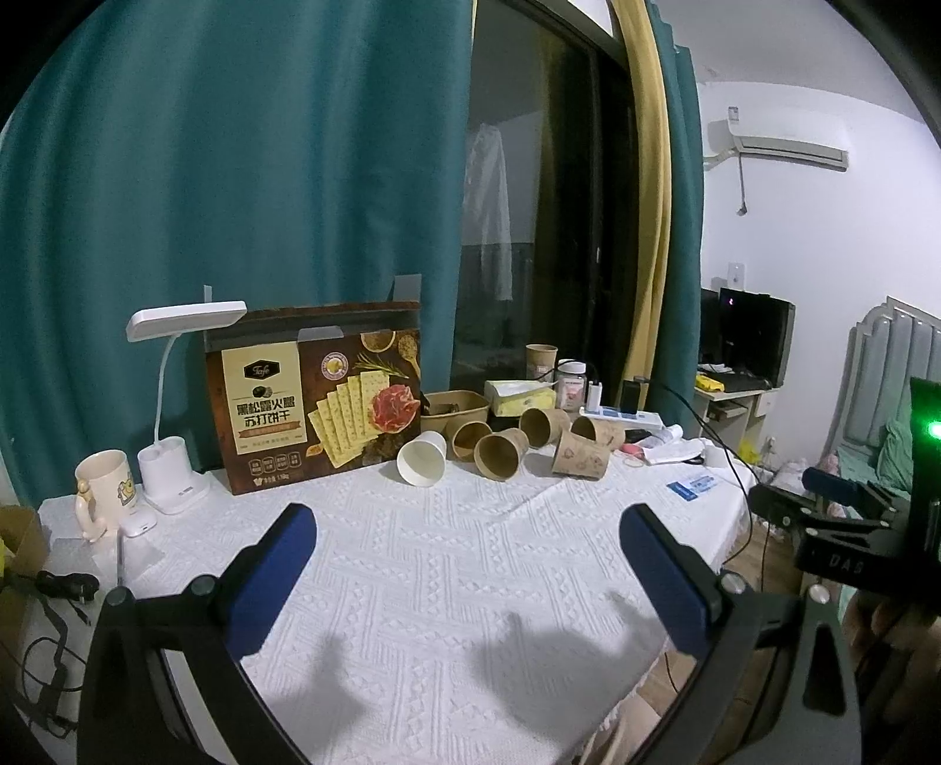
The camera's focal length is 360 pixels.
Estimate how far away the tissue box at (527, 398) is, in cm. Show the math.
Real span ≈ 13.7 cm
Edges: (486, 398), (555, 398)
Span in the image = 555 - 486 = 69 px
Depth = focal length * real span / span in the image = 360 * 13.7 / 69 = 71.5 cm
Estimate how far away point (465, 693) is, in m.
0.220
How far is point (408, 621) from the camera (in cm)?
29.2
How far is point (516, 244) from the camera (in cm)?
142.2
